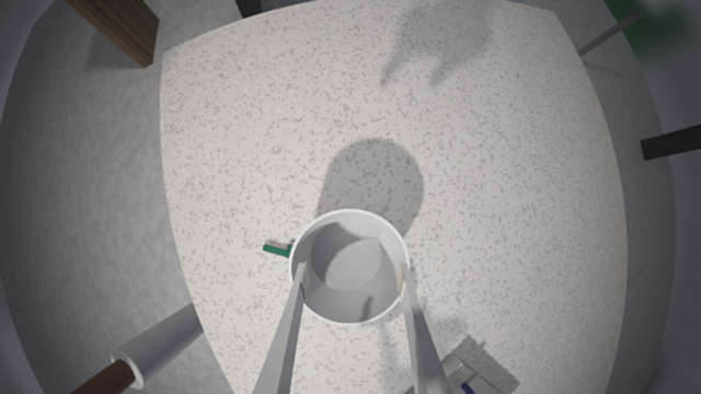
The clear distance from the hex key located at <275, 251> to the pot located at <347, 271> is 17 millimetres.
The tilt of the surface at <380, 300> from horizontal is 84 deg.
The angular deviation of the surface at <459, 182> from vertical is 90 deg.
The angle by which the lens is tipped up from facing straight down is 5 deg.
